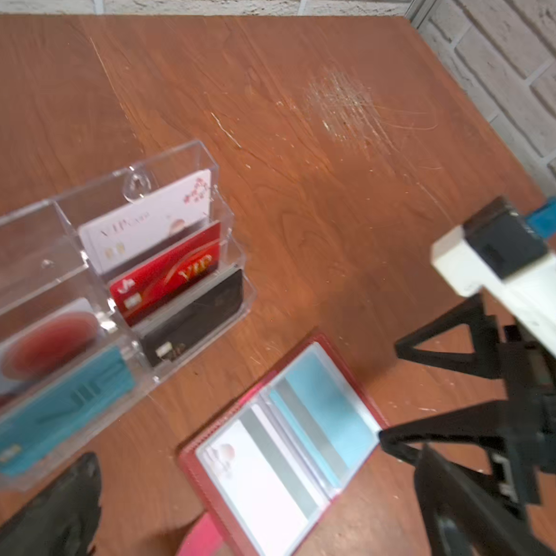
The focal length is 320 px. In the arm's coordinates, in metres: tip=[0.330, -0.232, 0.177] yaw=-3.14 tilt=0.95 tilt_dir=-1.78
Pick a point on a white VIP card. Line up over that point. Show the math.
White VIP card: at (152, 220)
Spot straight below the gripper: (193, 457)
Offset right in the image ≈ -0.046 m
Offset up in the image ≈ 0.130 m
Image right, in the arm's axes = (cos(yaw), sin(yaw)) = (cos(-3.14), sin(-3.14)) = (-1.000, -0.002)
Image up, in the arm's axes = (-sin(yaw), cos(yaw)) = (0.002, -1.000)
Move = offset right × image right + offset up × image up = -0.046 × (-1.000, -0.002) + 0.130 × (0.002, -1.000) = (0.046, -0.130) m
Target = tip + move = (0.330, -0.232) + (0.046, -0.130) = (0.376, -0.362) m
Length of the move = √(0.046² + (-0.130)²) = 0.138 m
Lined up already (within 0.02 m)? 0.138 ≥ 0.02, so no
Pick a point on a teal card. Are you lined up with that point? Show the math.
Teal card: at (54, 411)
Spot straight below the gripper: (193, 457)
Offset right in the image ≈ -0.088 m
Offset up in the image ≈ 0.024 m
Image right, in the arm's axes = (cos(yaw), sin(yaw)) = (cos(-3.14), sin(-3.14)) = (-1.000, -0.002)
Image up, in the arm's axes = (-sin(yaw), cos(yaw)) = (0.002, -1.000)
Move = offset right × image right + offset up × image up = -0.088 × (-1.000, -0.002) + 0.024 × (0.002, -1.000) = (0.088, -0.024) m
Target = tip + move = (0.330, -0.232) + (0.088, -0.024) = (0.418, -0.256) m
Length of the move = √(0.088² + (-0.024)²) = 0.091 m
Lined up (within 0.02 m)? 0.091 ≥ 0.02, so no
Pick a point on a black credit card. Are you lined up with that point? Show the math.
Black credit card: at (201, 313)
Spot straight below the gripper: (193, 457)
Offset right in the image ≈ -0.005 m (as if seen from straight overhead; perspective puts the point's pixel right of the landing spot)
Offset up in the image ≈ 0.091 m
Image right, in the arm's axes = (cos(yaw), sin(yaw)) = (cos(-3.14), sin(-3.14)) = (-1.000, -0.002)
Image up, in the arm's axes = (-sin(yaw), cos(yaw)) = (0.002, -1.000)
Move = offset right × image right + offset up × image up = -0.005 × (-1.000, -0.002) + 0.091 × (0.002, -1.000) = (0.005, -0.091) m
Target = tip + move = (0.330, -0.232) + (0.005, -0.091) = (0.335, -0.323) m
Length of the move = √(0.005² + (-0.091)²) = 0.091 m
Lined up (within 0.02 m)? 0.091 ≥ 0.02, so no
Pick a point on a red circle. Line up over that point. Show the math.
Red circle: at (34, 352)
Spot straight below the gripper: (193, 457)
Offset right in the image ≈ -0.099 m
Offset up in the image ≈ 0.051 m
Image right, in the arm's axes = (cos(yaw), sin(yaw)) = (cos(-3.14), sin(-3.14)) = (-1.000, -0.002)
Image up, in the arm's axes = (-sin(yaw), cos(yaw)) = (0.002, -1.000)
Move = offset right × image right + offset up × image up = -0.099 × (-1.000, -0.002) + 0.051 × (0.002, -1.000) = (0.099, -0.051) m
Target = tip + move = (0.330, -0.232) + (0.099, -0.051) = (0.429, -0.283) m
Length of the move = √(0.099² + (-0.051)²) = 0.111 m
Lined up already (within 0.02 m)? 0.111 ≥ 0.02, so no
